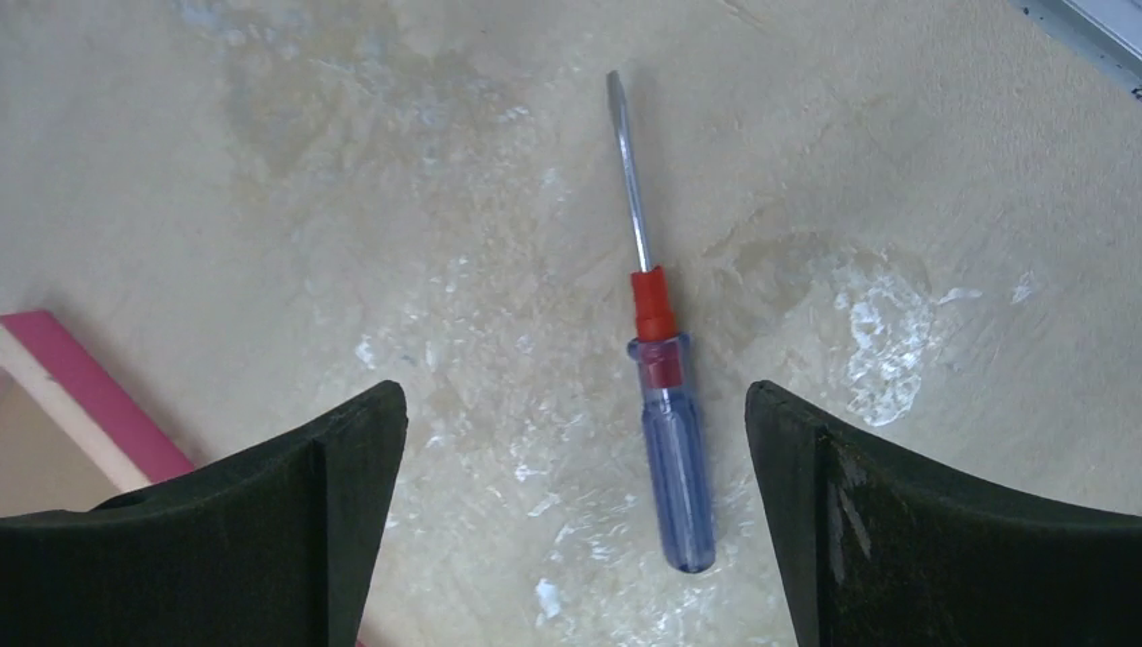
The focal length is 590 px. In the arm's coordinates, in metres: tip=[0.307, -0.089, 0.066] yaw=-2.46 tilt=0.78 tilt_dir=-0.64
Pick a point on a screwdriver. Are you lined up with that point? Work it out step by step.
Screwdriver: at (656, 349)
Going straight down, the gripper lands at: (616, 353)
Error right in the image ≈ 0.017 m
Error up in the image ≈ 0.005 m
Image right, in the arm's axes = (cos(yaw), sin(yaw)) = (cos(-2.46), sin(-2.46)) = (-0.777, -0.630)
Image up, in the arm's axes = (-sin(yaw), cos(yaw)) = (0.630, -0.777)
Move = error right × image right + error up × image up = 0.017 × (-0.777, -0.630) + 0.005 × (0.630, -0.777) = (-0.010, -0.015) m
Goal = tip + move = (0.307, -0.089) + (-0.010, -0.015) = (0.297, -0.104) m
Length of the move = √((-0.010)² + (-0.015)²) = 0.018 m
Lined up (within 0.02 m)? 0.018 < 0.02, so yes
